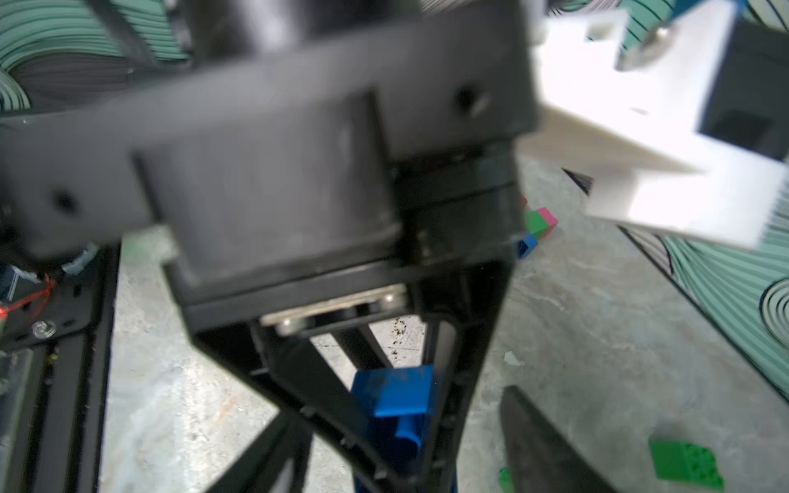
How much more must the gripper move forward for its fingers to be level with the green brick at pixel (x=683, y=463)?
3.6 in
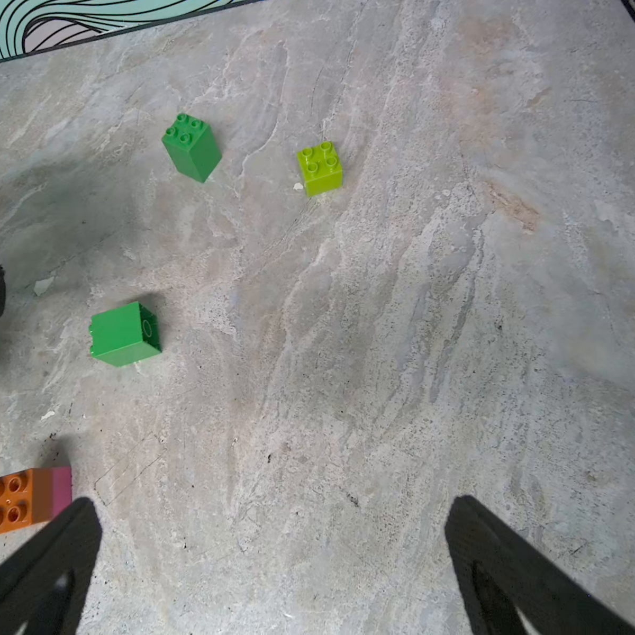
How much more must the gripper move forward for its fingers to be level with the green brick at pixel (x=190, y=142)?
10.8 in
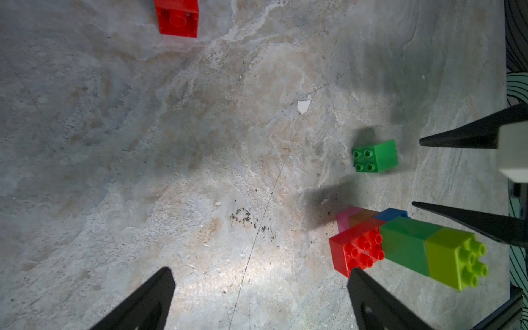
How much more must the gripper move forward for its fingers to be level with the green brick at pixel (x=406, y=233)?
2.5 in
